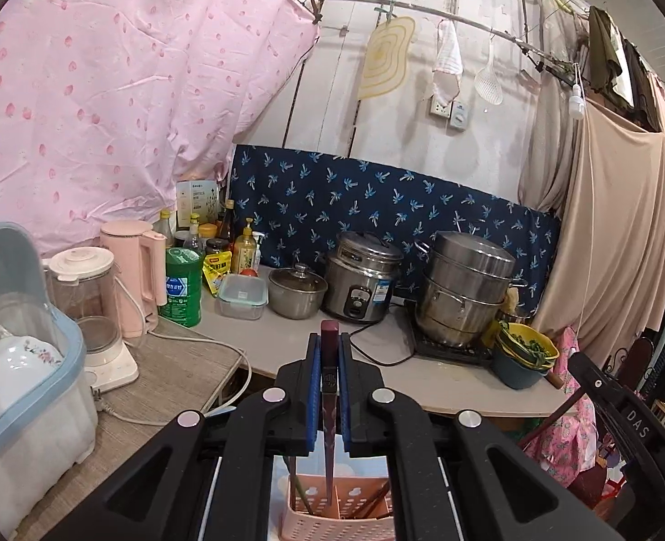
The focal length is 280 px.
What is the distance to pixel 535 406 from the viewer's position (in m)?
0.60

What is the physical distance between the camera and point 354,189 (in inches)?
40.78

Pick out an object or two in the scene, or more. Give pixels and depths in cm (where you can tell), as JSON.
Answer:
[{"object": "pink perforated utensil holder", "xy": [337, 524]}, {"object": "dark red chopstick", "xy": [328, 409], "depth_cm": 11.3}, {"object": "counter", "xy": [282, 341], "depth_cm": 72.2}, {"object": "rice cooker", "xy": [360, 277], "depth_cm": 84.0}]

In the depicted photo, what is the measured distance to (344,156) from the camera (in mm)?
1105

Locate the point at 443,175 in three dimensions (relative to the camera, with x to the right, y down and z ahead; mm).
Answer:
(475, -405, 1081)

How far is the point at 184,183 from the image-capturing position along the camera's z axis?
0.85m

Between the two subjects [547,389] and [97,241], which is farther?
[547,389]

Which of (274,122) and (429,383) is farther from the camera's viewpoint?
(274,122)

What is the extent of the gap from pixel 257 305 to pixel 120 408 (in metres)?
0.47

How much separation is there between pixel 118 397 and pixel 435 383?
0.74 meters

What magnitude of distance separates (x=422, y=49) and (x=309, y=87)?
55.4 centimetres

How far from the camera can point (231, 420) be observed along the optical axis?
6.2 centimetres

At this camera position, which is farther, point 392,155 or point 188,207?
point 392,155

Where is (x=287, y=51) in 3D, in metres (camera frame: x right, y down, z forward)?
(-0.181, -0.892, 0.873)

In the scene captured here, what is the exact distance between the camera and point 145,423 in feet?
1.07

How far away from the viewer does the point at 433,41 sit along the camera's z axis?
35.07 inches

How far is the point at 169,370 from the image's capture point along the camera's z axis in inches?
18.35

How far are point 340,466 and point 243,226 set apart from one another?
2.861 ft
